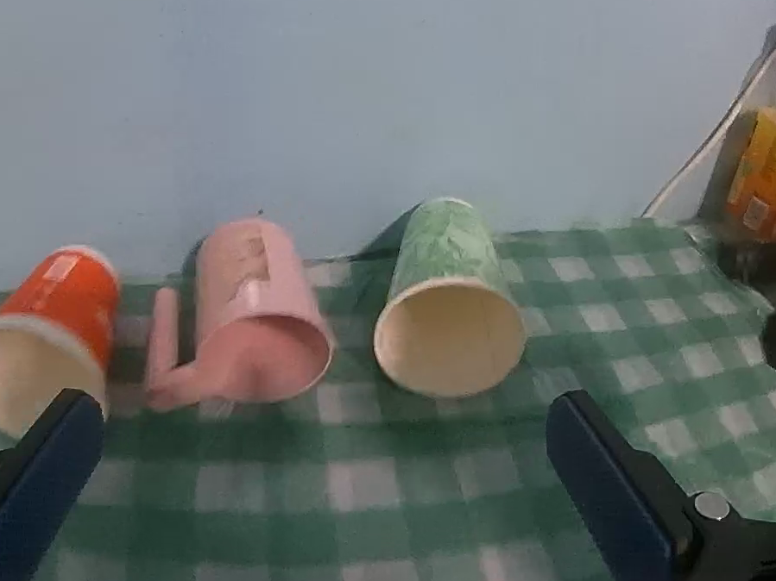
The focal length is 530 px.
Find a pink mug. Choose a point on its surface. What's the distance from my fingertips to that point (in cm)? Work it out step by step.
Where the fingertips would meet: at (319, 375), depth ≈ 13.1 cm
Pink mug: at (265, 346), depth ≈ 32.2 cm
Forward = object depth - fingertip depth = 32.2 - 13.1 = 19.1 cm
Right of the fingertips ≈ -3.4 cm
Down from the fingertips ≈ 3.3 cm
Total distance = √(forward² + right² + down²) = √(19.1² + (-3.4)² + 3.3²) = 19.7 cm
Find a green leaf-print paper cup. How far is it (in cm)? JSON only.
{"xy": [447, 334], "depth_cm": 32.0}
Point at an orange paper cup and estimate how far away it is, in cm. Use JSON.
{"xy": [11, 377], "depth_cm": 25.9}
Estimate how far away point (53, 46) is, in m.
0.278
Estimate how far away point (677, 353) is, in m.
0.333
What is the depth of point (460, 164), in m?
0.391
